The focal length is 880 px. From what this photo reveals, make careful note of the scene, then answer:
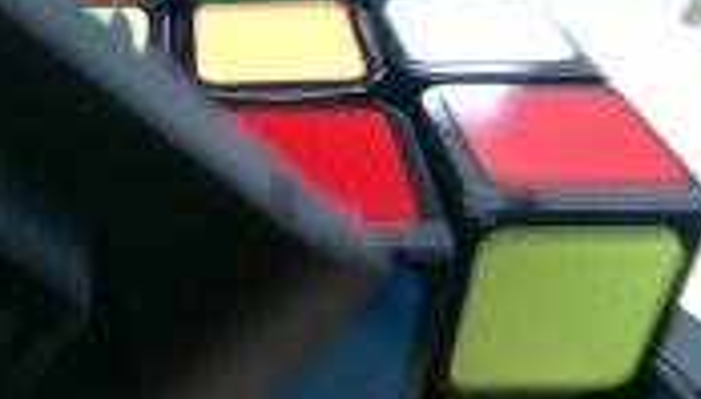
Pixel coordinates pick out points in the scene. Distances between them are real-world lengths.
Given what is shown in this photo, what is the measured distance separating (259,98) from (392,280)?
2.1 centimetres

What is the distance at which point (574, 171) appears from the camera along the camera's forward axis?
7.1cm

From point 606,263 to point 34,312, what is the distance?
4.4 cm

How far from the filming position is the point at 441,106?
7.7cm

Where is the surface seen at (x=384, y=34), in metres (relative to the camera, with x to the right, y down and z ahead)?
(0.003, -0.015, 0.083)

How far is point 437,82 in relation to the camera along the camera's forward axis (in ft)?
0.261

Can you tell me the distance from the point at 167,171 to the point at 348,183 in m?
0.015

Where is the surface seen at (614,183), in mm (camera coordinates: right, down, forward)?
(19, -1, 71)

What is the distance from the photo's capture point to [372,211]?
68 millimetres

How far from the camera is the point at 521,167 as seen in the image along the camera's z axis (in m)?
0.071

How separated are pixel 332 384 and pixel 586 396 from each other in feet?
0.075

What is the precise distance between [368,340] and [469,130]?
19mm

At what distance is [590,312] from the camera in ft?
0.241

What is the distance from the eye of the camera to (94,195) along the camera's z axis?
0.205 ft

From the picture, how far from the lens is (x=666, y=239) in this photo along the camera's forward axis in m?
0.071

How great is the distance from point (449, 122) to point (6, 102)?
1.39 inches

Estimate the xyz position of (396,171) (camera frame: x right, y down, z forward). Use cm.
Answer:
(0.3, -0.2, 7.1)

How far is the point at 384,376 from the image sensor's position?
0.235ft
